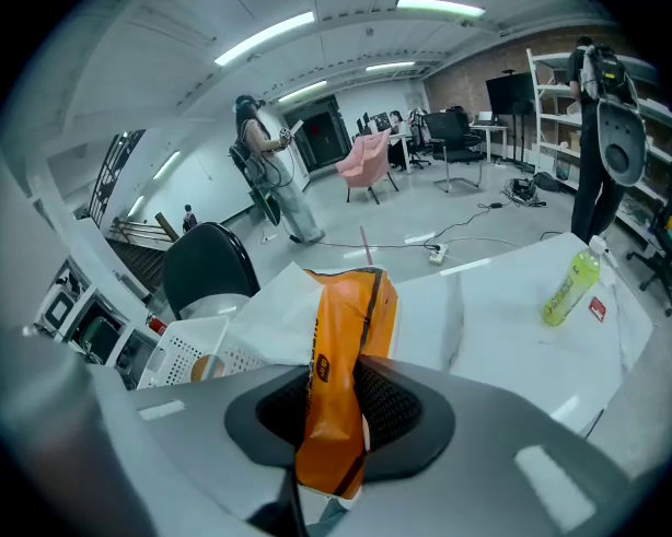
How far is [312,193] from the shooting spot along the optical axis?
12.471 feet

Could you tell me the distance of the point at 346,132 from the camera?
481.3cm

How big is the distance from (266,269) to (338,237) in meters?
0.852

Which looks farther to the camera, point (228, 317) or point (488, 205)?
point (488, 205)

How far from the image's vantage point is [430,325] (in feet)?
1.076

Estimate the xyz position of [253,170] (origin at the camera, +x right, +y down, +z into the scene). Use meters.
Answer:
(-0.764, -0.910, 1.325)

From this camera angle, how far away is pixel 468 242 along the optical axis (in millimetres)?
1015

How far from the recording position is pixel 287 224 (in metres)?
2.595

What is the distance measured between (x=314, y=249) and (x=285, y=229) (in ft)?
3.513

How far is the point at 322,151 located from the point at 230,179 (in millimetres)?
3419

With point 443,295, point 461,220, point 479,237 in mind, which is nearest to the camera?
point 443,295

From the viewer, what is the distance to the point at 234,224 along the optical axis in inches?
132.41

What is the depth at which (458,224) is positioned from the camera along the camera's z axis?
3.925 feet

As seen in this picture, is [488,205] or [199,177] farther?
[199,177]

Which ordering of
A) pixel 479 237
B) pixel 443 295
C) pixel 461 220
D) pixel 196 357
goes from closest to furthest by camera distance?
1. pixel 443 295
2. pixel 196 357
3. pixel 479 237
4. pixel 461 220

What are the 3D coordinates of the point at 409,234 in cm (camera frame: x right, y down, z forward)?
(62.6, -29.2, 132.1)

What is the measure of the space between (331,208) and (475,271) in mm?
2336

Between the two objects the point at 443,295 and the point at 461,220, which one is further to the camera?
the point at 461,220

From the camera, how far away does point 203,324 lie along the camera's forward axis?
32.9 cm

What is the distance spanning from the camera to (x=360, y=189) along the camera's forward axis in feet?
8.921

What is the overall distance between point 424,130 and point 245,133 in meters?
3.157

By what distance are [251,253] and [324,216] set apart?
1192 millimetres

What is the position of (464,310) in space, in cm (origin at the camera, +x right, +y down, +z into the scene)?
(30.0, 9.6, 31.9)
